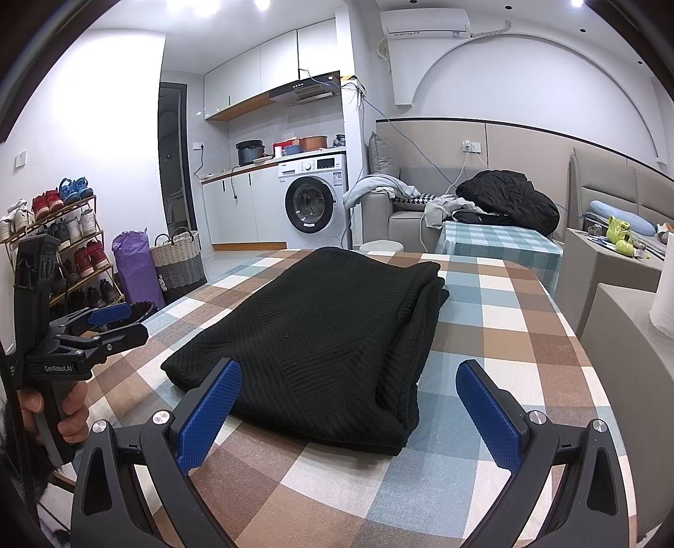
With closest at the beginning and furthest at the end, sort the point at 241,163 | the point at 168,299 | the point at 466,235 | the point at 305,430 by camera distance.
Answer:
the point at 305,430 < the point at 466,235 < the point at 168,299 < the point at 241,163

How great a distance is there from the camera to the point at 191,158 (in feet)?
9.76

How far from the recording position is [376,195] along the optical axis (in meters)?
2.25

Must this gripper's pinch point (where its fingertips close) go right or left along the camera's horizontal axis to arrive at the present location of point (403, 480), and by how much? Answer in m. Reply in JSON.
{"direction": "right", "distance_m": 0.040}

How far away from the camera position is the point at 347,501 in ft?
0.46

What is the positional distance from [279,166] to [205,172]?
158.3 cm

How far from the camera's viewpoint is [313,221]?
2745mm

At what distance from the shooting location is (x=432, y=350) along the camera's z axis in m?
0.30

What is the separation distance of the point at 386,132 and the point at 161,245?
2.82 meters

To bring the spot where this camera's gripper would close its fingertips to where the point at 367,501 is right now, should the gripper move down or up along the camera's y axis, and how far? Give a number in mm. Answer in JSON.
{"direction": "down", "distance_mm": 113}

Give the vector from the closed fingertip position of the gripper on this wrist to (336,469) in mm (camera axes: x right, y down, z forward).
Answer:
(-11, 103, 38)

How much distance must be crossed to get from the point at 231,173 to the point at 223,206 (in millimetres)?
487

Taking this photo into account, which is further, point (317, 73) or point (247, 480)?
point (317, 73)

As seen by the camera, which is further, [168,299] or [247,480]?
[168,299]

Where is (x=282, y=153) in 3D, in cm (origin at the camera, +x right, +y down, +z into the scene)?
(-79.8, -166.5, 276.7)

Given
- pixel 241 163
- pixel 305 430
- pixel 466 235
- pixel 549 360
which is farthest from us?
pixel 241 163

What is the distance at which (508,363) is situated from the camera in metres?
0.25

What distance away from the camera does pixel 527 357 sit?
255 mm

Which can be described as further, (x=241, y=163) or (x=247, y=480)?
(x=241, y=163)

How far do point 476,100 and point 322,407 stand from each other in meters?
3.84

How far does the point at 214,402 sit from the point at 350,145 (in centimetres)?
276.8

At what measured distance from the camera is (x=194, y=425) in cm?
6.6

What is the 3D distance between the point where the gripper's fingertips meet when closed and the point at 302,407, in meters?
0.11

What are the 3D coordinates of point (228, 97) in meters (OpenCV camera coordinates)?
(-1.768, -2.854, 2.728)

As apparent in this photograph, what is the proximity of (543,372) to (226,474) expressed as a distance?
339mm

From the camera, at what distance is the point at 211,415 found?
78 mm

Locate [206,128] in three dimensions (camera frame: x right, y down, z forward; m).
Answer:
(-2.247, -2.562, 3.051)
